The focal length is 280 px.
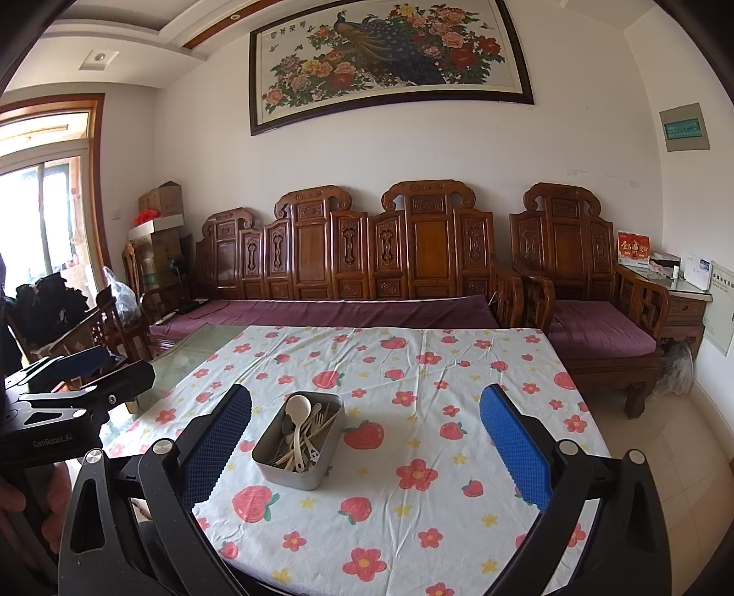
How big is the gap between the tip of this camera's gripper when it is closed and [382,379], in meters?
0.575

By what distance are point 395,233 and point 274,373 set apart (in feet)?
3.486

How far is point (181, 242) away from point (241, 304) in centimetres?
91.2

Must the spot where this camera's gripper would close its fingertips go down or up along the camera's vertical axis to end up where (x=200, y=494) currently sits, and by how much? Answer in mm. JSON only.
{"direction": "down", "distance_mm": 24}

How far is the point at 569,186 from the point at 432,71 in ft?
3.350

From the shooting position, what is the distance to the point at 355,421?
0.553 metres

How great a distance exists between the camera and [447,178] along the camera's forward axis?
4.605ft

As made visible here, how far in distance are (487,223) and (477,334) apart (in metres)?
0.814

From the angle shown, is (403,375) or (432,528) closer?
(432,528)

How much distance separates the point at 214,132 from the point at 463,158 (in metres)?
1.800

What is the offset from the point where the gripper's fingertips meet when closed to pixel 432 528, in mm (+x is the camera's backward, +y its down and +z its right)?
(-179, 279, 95)

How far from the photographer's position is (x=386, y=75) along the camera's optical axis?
123.0 centimetres

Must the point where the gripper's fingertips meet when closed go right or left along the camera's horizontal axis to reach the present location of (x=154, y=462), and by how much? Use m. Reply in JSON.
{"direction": "left", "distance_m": 0.063}

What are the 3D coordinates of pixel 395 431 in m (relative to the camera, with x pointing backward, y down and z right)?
(-0.514, 0.238, 0.059)

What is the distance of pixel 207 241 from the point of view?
6.188 ft

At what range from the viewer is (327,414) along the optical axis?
560 mm

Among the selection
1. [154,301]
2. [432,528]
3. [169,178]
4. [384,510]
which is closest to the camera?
[432,528]

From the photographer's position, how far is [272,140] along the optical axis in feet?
5.107

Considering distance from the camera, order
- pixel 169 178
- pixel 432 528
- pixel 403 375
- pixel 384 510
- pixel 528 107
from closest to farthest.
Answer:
pixel 432 528 → pixel 384 510 → pixel 403 375 → pixel 528 107 → pixel 169 178

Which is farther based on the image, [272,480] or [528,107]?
[528,107]

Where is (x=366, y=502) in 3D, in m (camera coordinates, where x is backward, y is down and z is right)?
(-0.367, 0.302, 0.001)

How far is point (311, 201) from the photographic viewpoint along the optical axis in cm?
160.5

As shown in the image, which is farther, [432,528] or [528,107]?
[528,107]

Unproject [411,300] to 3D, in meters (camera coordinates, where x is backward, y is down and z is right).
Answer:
(-1.488, -0.047, 0.242)

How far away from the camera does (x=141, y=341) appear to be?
1.582 m

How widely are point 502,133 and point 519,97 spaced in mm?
282

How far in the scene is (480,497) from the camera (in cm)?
34.3
